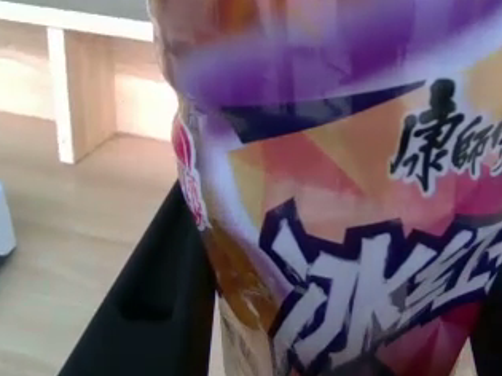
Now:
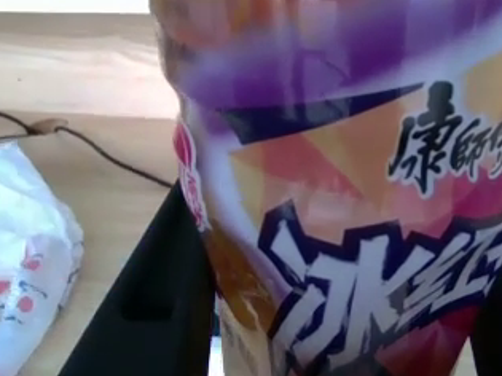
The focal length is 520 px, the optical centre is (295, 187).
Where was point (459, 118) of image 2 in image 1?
on the gripper
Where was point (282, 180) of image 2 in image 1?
moved
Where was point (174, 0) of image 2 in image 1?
on the gripper
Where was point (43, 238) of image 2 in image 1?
out of view
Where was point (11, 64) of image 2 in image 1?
out of view
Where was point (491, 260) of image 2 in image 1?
on the gripper
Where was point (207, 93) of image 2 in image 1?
on the gripper
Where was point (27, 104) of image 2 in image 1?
out of view
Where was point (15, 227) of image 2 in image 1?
out of view
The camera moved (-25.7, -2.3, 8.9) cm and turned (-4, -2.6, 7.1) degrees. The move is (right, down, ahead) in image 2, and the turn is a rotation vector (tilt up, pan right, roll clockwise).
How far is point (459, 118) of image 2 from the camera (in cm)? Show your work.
Match in image 1: it moves with the camera, so can't triangulate
Estimated depth ≈ 6.6 cm
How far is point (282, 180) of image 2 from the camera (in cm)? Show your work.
Match in image 1: it moved, so can't triangulate
Estimated depth ≈ 7.1 cm
